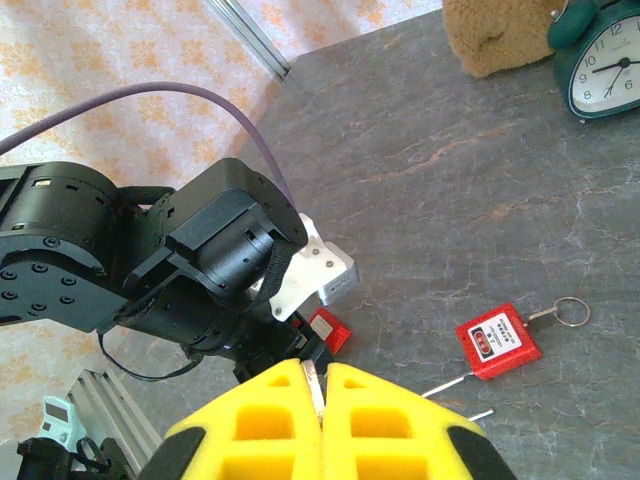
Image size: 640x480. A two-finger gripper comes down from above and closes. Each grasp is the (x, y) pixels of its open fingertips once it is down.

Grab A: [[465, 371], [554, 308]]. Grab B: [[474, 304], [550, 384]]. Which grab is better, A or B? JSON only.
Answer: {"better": "B", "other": "blocked"}

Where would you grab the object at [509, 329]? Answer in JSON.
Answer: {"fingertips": [[444, 333], [568, 360]]}

